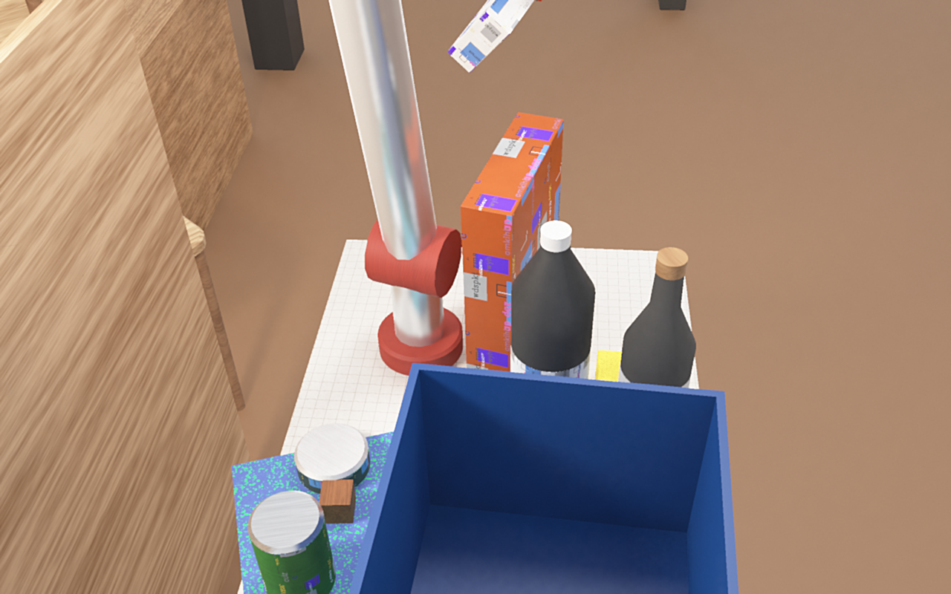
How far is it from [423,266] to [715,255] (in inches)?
57.38

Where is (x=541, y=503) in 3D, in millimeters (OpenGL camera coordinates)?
(73, -226, -1031)

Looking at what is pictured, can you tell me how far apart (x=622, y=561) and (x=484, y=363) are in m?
0.296

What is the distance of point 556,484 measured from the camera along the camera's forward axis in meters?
1.006

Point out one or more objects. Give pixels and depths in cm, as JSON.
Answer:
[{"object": "box", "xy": [507, 231], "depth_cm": 101.9}, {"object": "cube", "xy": [338, 500], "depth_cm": 103.1}]

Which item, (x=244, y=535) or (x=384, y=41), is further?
(x=244, y=535)

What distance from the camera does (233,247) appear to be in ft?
8.073

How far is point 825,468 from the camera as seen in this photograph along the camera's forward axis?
188.1 centimetres

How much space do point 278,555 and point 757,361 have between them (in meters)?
1.465

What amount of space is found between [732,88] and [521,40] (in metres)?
0.762

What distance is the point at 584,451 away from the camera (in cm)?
96.4

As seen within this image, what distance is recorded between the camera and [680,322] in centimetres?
95.3

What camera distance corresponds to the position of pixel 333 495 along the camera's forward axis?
103.6 centimetres

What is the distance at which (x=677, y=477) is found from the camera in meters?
0.969

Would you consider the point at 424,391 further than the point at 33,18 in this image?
No

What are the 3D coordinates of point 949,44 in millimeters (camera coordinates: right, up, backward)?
(1623, 867, -3235)

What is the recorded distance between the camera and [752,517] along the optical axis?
1.799 m

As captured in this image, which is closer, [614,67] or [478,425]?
[478,425]
